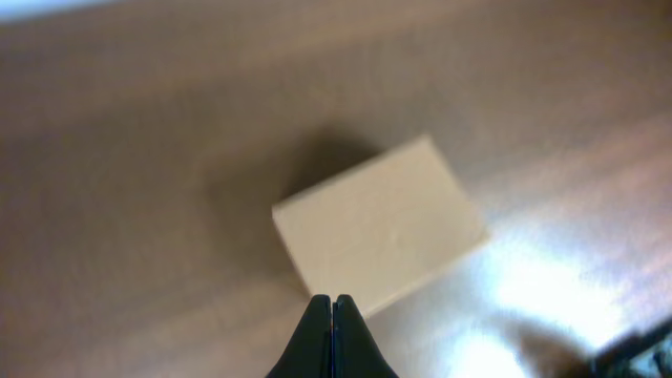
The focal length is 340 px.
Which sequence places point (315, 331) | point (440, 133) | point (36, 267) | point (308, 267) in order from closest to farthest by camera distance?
1. point (315, 331)
2. point (308, 267)
3. point (36, 267)
4. point (440, 133)

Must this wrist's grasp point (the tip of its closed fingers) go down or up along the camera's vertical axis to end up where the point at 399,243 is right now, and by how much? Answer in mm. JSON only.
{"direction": "down", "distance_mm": 24}

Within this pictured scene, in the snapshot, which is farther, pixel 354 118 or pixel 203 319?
pixel 354 118

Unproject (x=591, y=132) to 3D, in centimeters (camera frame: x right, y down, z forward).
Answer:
(42.0, -9.5, 55.8)

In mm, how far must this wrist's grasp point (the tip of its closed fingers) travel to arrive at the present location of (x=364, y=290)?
274

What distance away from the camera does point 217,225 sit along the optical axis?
43.1cm

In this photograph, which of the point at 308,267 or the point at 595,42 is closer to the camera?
the point at 308,267

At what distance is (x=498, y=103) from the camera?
1.736 ft

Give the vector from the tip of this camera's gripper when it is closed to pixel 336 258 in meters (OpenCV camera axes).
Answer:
(0.000, 0.038, 0.260)

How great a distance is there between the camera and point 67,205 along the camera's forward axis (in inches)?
15.79

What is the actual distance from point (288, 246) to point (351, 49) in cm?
30.5

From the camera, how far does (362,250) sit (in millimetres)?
361

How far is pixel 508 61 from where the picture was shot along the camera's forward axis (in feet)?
1.775

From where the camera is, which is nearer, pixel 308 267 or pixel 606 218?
pixel 308 267

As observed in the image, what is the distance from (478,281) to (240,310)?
332mm

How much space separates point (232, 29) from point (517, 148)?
17.87 inches

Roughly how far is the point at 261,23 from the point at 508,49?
38.7cm

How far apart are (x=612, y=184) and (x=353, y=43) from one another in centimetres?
48.0

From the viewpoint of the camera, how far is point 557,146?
1.780 feet

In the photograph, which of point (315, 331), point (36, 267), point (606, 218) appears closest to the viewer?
point (315, 331)

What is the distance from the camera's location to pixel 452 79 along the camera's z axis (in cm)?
51.8

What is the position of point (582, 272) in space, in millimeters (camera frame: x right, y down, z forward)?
(383, 129, 528)

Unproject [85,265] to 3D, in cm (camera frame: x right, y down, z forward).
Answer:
(-29.7, 8.9, 39.8)

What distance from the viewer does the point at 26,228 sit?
1.282 ft

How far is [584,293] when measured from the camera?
1.721ft

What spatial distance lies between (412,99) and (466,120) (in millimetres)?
92

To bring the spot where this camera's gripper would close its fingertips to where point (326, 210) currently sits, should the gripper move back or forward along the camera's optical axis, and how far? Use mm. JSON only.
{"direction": "forward", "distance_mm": 262}
